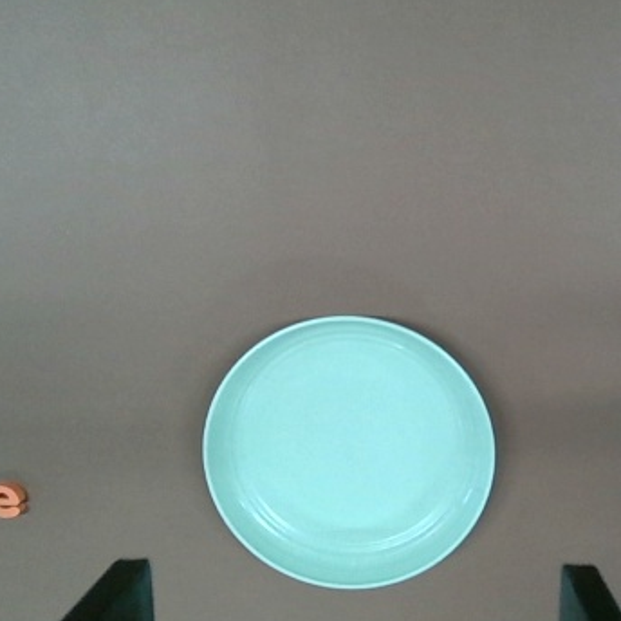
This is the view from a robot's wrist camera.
Query: Work out how far the gripper fingertips are from the pale mint-green plate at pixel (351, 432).
Result: 12.9 inches
